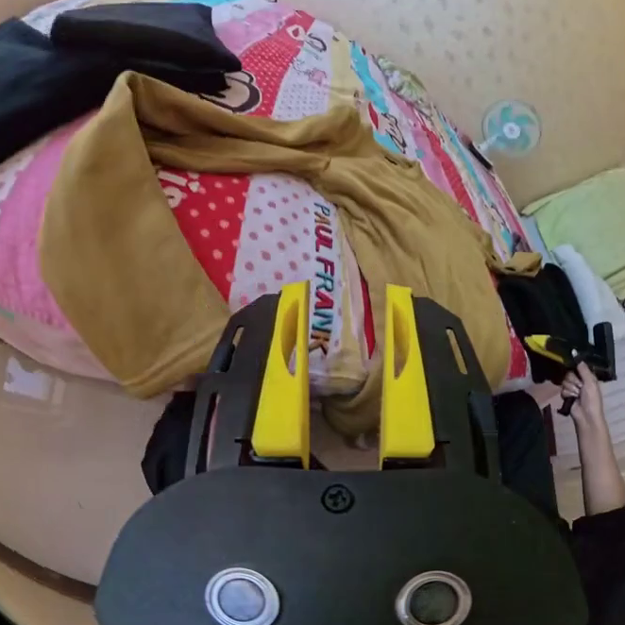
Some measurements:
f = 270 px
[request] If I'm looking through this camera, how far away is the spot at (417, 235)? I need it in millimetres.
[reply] ~356 mm
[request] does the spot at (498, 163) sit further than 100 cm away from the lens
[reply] Yes
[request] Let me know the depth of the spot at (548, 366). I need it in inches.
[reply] ~19.7 in
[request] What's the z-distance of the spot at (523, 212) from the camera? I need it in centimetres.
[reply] ~182.7 cm
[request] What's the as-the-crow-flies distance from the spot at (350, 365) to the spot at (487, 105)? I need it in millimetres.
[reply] ~1981 mm
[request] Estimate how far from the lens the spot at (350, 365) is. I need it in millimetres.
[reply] ~281 mm
